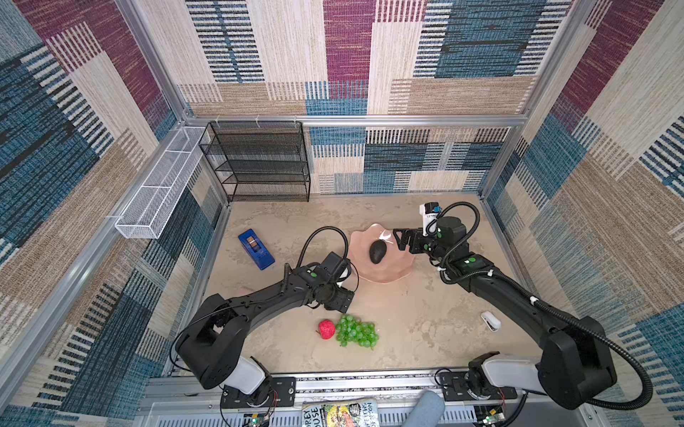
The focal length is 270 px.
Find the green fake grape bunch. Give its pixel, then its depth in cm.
(349, 328), 81.5 cm
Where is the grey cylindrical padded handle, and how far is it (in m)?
(429, 403), 0.705 m
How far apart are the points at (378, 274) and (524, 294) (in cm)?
51.1
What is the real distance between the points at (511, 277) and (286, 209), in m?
0.924
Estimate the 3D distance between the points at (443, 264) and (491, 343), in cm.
40.2
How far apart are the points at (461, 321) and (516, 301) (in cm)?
41.5
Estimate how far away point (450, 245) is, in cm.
64.6
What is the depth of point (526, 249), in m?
1.003
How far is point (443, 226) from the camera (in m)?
0.640
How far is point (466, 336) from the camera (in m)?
0.846
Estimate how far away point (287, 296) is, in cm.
55.3
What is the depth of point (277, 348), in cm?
82.9
